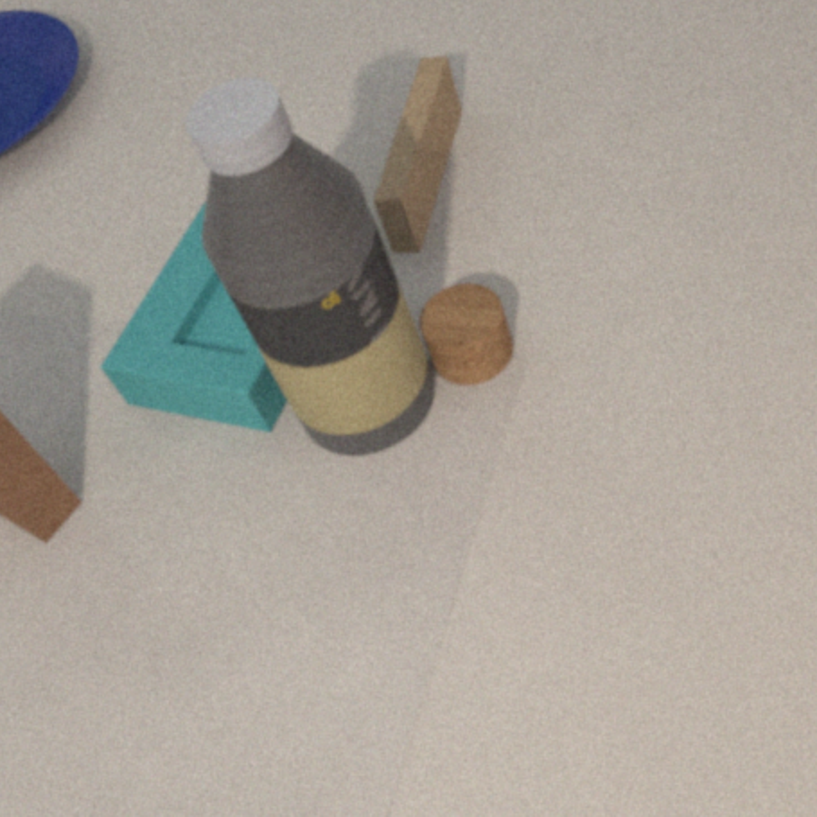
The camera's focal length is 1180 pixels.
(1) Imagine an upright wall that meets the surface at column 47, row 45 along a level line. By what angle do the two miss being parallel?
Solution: 63°.
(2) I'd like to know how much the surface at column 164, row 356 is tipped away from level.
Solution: 0°.
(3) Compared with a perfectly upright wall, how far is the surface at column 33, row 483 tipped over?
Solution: 0°.
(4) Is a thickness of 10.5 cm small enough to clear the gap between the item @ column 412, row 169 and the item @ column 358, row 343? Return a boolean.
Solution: False
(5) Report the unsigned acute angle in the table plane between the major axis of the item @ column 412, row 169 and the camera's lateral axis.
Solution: 77°.
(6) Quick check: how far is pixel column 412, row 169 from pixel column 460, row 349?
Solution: 9.8 cm.
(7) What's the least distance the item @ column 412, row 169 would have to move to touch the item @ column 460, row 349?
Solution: 4.8 cm.
